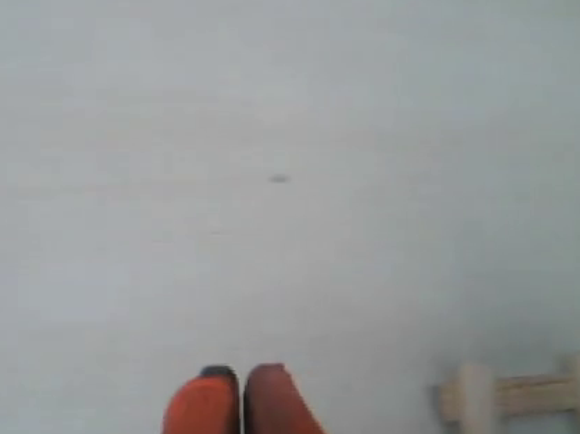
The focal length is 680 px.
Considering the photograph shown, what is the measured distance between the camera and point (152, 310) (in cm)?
29.8

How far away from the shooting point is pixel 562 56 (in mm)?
511

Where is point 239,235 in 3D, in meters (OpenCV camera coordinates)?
(-0.025, 0.009, 0.333)

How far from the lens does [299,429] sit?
92 mm

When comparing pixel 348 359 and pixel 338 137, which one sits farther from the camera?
pixel 338 137

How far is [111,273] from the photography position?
0.973 ft

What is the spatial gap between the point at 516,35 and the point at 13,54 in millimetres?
342

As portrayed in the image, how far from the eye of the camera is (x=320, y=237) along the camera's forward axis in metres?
0.354

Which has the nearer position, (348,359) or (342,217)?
(348,359)

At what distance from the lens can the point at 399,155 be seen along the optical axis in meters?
0.402

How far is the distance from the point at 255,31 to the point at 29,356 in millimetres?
218

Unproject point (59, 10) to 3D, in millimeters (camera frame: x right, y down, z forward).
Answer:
(-114, -102, 336)

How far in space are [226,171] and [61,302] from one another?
10.7 cm

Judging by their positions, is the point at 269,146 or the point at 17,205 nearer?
the point at 17,205

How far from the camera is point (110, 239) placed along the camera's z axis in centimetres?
30.2

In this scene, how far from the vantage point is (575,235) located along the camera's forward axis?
1.451 feet

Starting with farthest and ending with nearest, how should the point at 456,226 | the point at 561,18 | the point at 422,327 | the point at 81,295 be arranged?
the point at 561,18, the point at 456,226, the point at 422,327, the point at 81,295

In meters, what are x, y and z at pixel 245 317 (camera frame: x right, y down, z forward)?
(-0.021, 0.047, 0.318)

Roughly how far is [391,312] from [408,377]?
33 millimetres

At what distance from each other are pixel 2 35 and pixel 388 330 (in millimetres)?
236

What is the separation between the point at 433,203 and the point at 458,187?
24 millimetres

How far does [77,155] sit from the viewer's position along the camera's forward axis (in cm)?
31.0

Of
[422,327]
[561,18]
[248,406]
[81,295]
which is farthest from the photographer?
[561,18]
